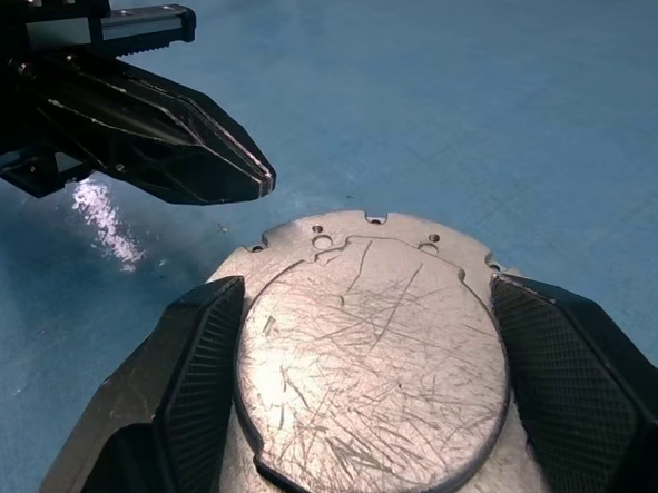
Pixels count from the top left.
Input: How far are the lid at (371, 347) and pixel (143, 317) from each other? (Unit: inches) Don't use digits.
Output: four inches
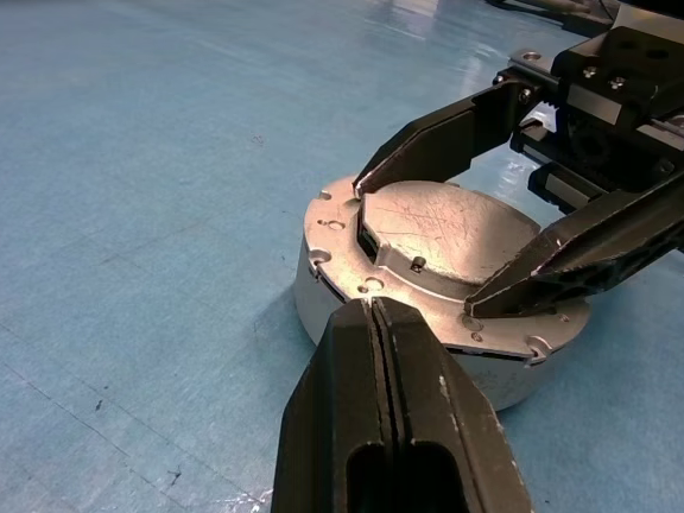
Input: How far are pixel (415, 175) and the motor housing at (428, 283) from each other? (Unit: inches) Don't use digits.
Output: two inches
